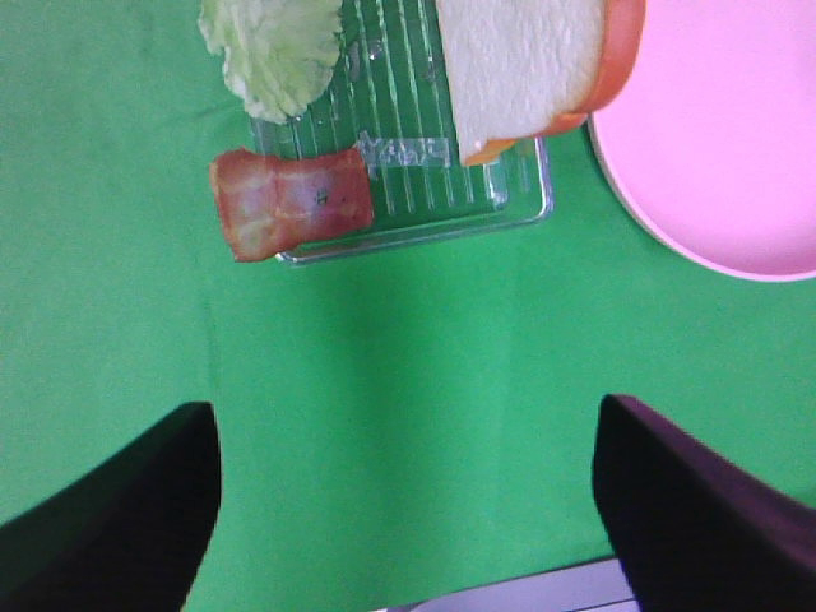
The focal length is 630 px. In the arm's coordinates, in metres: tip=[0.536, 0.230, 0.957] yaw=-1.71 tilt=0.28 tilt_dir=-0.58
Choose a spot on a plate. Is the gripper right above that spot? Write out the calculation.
Plate: pixel (704, 143)
Where the gripper would land: (347, 289)
Offset right in the picture ≈ 0.196 m
Offset up in the picture ≈ 0.084 m
Picture right, in the arm's axes = (cos(yaw), sin(yaw)) = (cos(-1.71), sin(-1.71)) = (-0.139, -0.990)
Picture up, in the arm's axes = (-sin(yaw), cos(yaw)) = (0.990, -0.139)
Move = offset right × picture right + offset up × picture up = 0.196 × (-0.139, -0.990) + 0.084 × (0.990, -0.139) = (0.056, -0.206) m
Goal = tip + move = (0.536, 0.230) + (0.056, -0.206) = (0.592, 0.024) m
Length of the move = √(0.056² + (-0.206)²) = 0.213 m
Lined up (within 0.02 m)? 0.213 ≥ 0.02, so no
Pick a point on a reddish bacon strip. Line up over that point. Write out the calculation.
Reddish bacon strip: pixel (278, 204)
Where the gripper would land: (347, 289)
Offset right in the picture ≈ -0.035 m
Offset up in the picture ≈ 0.045 m
Picture right, in the arm's axes = (cos(yaw), sin(yaw)) = (cos(-1.71), sin(-1.71)) = (-0.139, -0.990)
Picture up, in the arm's axes = (-sin(yaw), cos(yaw)) = (0.990, -0.139)
Move = offset right × picture right + offset up × picture up = -0.035 × (-0.139, -0.990) + 0.045 × (0.990, -0.139) = (0.049, 0.028) m
Goal = tip + move = (0.536, 0.230) + (0.049, 0.028) = (0.585, 0.258) m
Length of the move = √(0.049² + 0.028²) = 0.056 m
Already lined up (within 0.02 m)? 0.056 ≥ 0.02, so no
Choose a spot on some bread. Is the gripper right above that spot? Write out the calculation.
Bread: pixel (531, 64)
Where the gripper would land: (347, 289)
Offset right in the picture ≈ 0.068 m
Offset up in the picture ≈ 0.103 m
Picture right, in the arm's axes = (cos(yaw), sin(yaw)) = (cos(-1.71), sin(-1.71)) = (-0.139, -0.990)
Picture up, in the arm's axes = (-sin(yaw), cos(yaw)) = (0.990, -0.139)
Move = offset right × picture right + offset up × picture up = 0.068 × (-0.139, -0.990) + 0.103 × (0.990, -0.139) = (0.093, -0.082) m
Goal = tip + move = (0.536, 0.230) + (0.093, -0.082) = (0.629, 0.148) m
Length of the move = √(0.093² + (-0.082)²) = 0.124 m
Lined up (within 0.02 m)? 0.124 ≥ 0.02, so no
